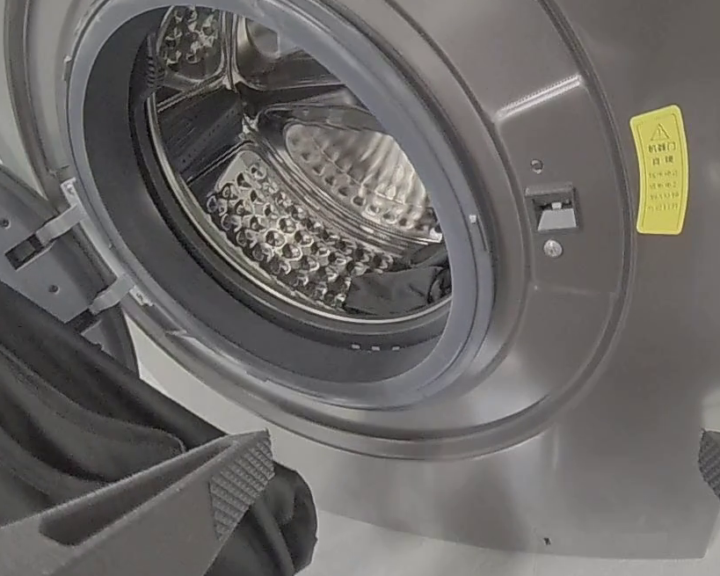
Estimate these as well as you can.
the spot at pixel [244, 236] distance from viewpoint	59.7 centimetres
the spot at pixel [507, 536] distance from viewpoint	45.8 centimetres
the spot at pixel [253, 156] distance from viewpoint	63.2 centimetres
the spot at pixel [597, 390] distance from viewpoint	25.6 centimetres
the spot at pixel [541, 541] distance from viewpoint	44.3 centimetres
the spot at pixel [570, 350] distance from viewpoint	24.3 centimetres
